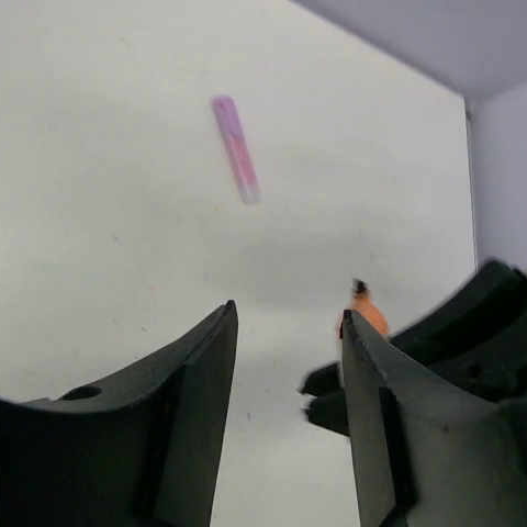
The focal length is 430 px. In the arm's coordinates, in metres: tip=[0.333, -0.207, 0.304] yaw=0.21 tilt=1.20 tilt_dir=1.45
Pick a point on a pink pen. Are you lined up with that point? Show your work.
Pink pen: pixel (224, 104)
Where the gripper would land if lowered straight down: (85, 335)
Gap right in the image ≈ 0.107 m
Gap up in the image ≈ 0.250 m
Image right, in the arm's axes = (cos(yaw), sin(yaw)) = (cos(0.21), sin(0.21)) = (0.978, 0.208)
Image up, in the arm's axes = (-sin(yaw), cos(yaw)) = (-0.208, 0.978)
Move = gap right × image right + gap up × image up = 0.107 × (0.978, 0.208) + 0.250 × (-0.208, 0.978) = (0.053, 0.267) m
Goal = tip + move = (0.333, -0.207) + (0.053, 0.267) = (0.386, 0.060) m
Length of the move = √(0.053² + 0.267²) = 0.272 m
Lined up (within 0.02 m)? 0.272 ≥ 0.02, so no
